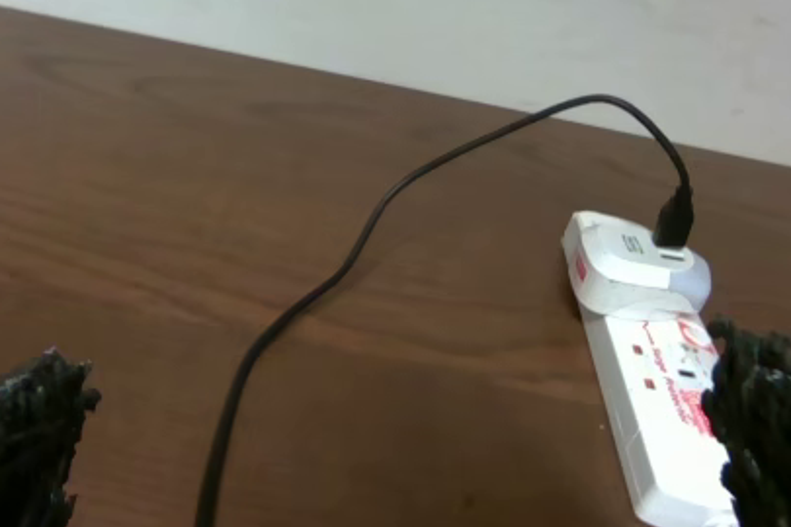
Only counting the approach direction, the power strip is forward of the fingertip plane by 20.2 centimetres.
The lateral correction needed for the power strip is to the right.
